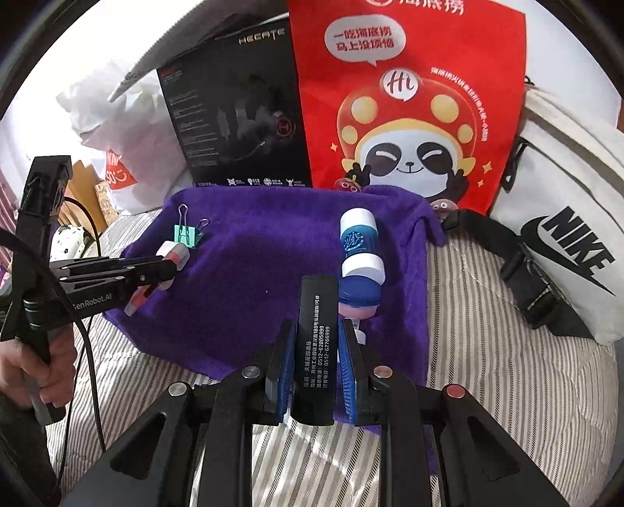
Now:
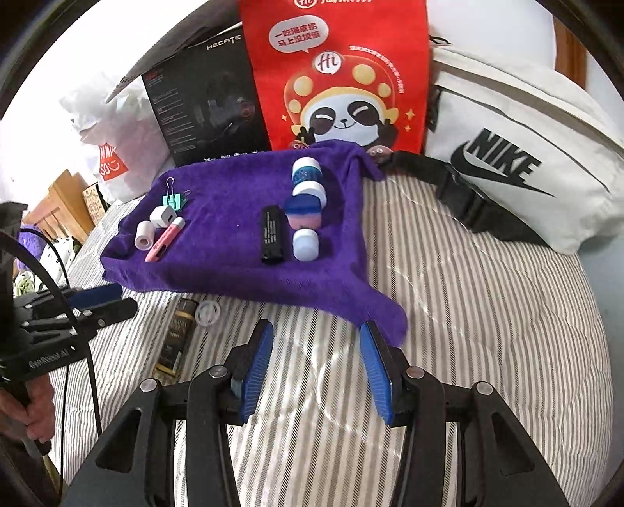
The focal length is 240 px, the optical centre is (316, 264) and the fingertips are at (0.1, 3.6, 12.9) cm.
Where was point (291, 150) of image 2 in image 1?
[339, 192]
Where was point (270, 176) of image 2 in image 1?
[309, 220]
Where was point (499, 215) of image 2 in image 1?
[562, 312]
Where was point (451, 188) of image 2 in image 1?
[522, 273]
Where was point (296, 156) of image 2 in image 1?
[345, 202]
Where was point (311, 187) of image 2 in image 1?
[369, 262]
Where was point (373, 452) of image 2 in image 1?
out of view
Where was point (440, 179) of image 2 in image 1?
[511, 259]
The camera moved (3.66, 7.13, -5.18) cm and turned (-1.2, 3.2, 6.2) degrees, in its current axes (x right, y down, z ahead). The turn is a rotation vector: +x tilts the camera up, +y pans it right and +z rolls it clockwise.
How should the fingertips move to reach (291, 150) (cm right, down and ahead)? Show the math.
In image 1: (339, 192)
Lens distortion: too large to triangulate
Depth ≈ 30.2 cm
Right of the camera ≈ -3.4 cm
Down from the camera ≈ -15.7 cm
From the fingertips = (right, down, depth) - fingertips = (-3.4, -15.7, 30.2) - (0.1, 3.6, 12.9) = (-3.5, -19.3, 17.3) cm
Between the fingers? no
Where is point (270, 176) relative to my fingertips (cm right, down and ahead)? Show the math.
In image 1: (309, 220)
Lens distortion: too large to triangulate
Depth ≈ 32.0 cm
Right of the camera ≈ -6.7 cm
Down from the camera ≈ -12.6 cm
From the fingertips = (right, down, depth) - fingertips = (-6.7, -12.6, 32.0) - (0.1, 3.6, 12.9) = (-6.8, -16.2, 19.1) cm
Between the fingers? no
